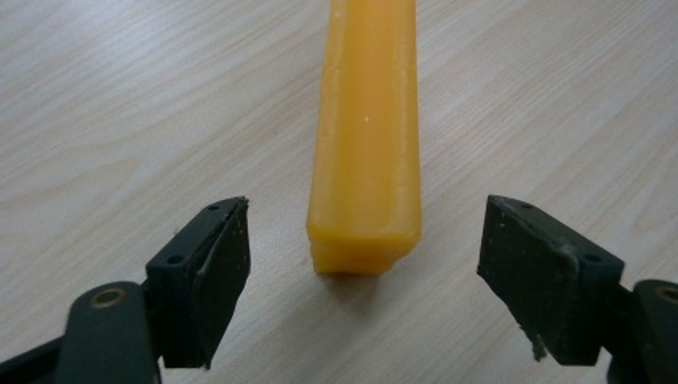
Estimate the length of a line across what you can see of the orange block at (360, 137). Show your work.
Real size ≈ 3.2 cm
Edges: (317, 137), (418, 137)
Apparent size = 418 − 317 = 101 px
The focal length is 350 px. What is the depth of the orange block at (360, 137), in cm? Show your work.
Distance from the camera = focal length × real size / apparent size = 350 × 3.2 / 101 = 11.1 cm
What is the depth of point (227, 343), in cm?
13.5
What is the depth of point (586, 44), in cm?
19.2
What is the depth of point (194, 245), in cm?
7.1
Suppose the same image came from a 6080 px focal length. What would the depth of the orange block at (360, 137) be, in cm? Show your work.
Distance from the camera = focal length × real size / apparent size = 6080 × 3.2 / 101 = 192.6 cm
